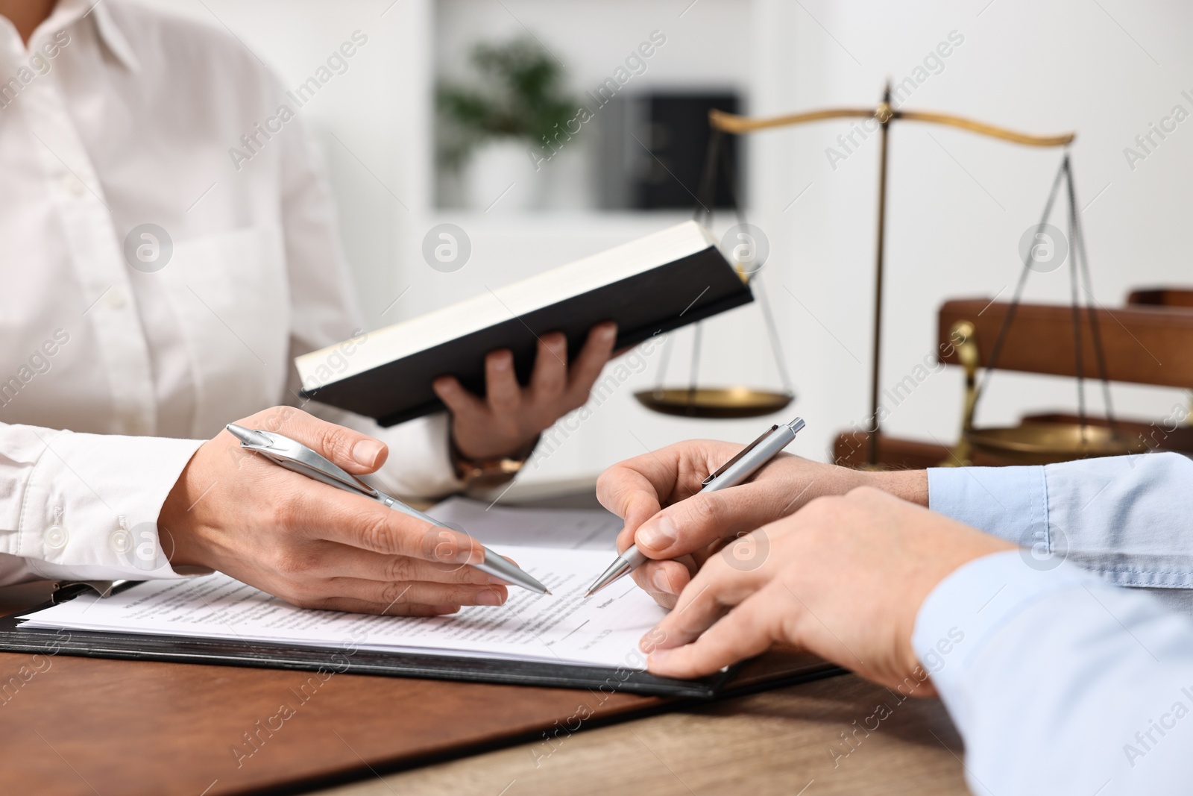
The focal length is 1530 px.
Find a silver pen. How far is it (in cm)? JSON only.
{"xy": [356, 485], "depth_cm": 60.0}
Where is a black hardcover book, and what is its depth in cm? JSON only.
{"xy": [528, 315], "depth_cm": 70.9}
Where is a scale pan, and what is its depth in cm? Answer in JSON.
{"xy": [1051, 442], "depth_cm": 87.5}
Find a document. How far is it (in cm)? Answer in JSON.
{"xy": [450, 634], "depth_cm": 57.9}
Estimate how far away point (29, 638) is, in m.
0.580
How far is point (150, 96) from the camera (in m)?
0.926
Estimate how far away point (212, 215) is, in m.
0.939
